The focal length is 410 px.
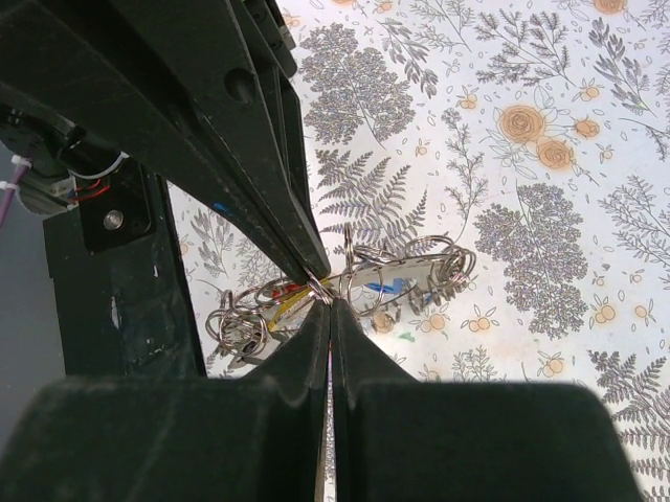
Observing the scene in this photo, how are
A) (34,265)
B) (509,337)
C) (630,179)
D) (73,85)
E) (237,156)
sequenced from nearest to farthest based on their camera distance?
(73,85) < (237,156) < (509,337) < (630,179) < (34,265)

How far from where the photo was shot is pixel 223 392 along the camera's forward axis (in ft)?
0.108

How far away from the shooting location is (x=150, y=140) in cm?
11.2

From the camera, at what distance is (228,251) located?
1.227ft

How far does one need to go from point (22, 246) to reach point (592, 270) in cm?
52.6

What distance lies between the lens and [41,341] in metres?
0.375

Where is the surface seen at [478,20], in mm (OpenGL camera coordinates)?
(144, 236, -408)

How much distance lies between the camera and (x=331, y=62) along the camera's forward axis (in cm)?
41.7

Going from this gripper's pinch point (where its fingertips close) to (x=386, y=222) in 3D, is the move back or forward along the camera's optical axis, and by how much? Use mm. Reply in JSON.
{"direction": "forward", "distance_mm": 213}

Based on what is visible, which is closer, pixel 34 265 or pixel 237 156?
pixel 237 156

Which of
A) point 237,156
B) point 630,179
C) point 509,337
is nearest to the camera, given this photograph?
point 237,156

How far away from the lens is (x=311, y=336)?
10.4 cm

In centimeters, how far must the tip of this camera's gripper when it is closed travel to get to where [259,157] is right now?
5.9

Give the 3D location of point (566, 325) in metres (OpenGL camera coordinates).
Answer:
(0.182, -0.055, -0.321)

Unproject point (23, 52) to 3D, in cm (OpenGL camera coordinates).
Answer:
(-6.4, 4.2, -8.4)

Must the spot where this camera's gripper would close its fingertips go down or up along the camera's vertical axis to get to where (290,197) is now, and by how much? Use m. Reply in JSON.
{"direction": "up", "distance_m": 0.038}

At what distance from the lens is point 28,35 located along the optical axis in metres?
0.082

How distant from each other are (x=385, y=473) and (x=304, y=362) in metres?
0.059

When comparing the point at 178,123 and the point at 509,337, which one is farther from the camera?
the point at 509,337

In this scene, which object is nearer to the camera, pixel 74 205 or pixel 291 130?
pixel 291 130

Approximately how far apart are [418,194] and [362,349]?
289 millimetres

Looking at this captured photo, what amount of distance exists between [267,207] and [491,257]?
10.22 inches

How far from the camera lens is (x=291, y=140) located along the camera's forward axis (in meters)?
0.164

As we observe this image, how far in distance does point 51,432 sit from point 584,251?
0.379 m

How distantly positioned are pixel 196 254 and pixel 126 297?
0.076 meters

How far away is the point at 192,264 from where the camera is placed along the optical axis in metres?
0.375

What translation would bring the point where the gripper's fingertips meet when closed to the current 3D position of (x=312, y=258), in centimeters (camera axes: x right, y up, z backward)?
(-0.7, 1.8, 0.0)
